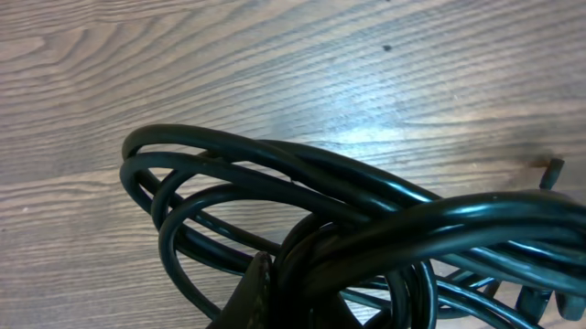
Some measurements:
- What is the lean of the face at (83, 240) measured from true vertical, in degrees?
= 90
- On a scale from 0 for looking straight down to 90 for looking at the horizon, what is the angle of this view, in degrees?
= 3
